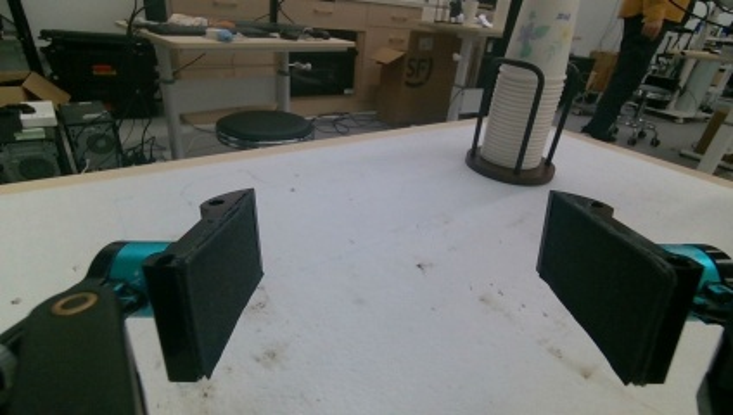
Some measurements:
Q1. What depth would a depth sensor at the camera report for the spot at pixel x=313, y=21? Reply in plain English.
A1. 247.1 cm from the camera.

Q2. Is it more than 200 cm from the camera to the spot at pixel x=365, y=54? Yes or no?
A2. Yes.

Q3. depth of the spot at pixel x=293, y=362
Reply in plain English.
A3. That's 19.5 cm.

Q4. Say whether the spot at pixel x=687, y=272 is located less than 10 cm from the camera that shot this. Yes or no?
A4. Yes.

